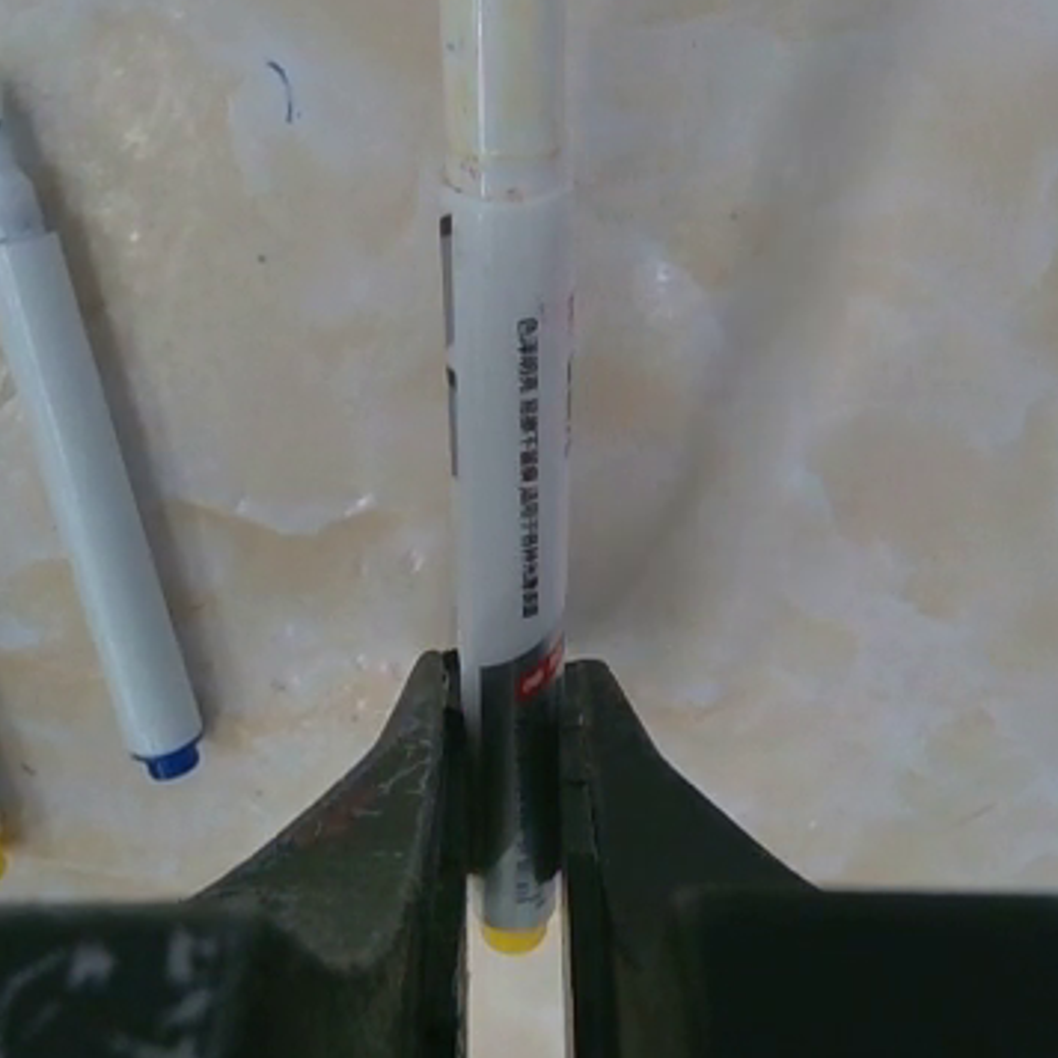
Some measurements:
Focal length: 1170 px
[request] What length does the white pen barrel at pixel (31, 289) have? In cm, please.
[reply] 6.6
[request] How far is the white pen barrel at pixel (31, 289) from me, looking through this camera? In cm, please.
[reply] 12.8
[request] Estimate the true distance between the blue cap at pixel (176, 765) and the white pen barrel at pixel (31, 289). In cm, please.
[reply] 6.3
